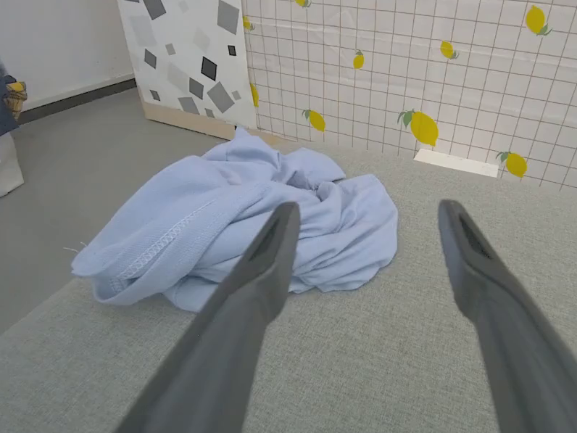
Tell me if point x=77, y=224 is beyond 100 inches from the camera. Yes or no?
no
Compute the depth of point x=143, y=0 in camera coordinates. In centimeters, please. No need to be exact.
approximately 120 centimeters
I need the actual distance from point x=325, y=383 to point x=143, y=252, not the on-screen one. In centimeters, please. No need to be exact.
approximately 15 centimeters
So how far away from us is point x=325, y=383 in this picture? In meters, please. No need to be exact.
approximately 0.23 meters
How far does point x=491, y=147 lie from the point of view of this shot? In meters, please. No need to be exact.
approximately 0.85 meters
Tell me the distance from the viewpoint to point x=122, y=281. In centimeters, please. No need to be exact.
approximately 27 centimeters
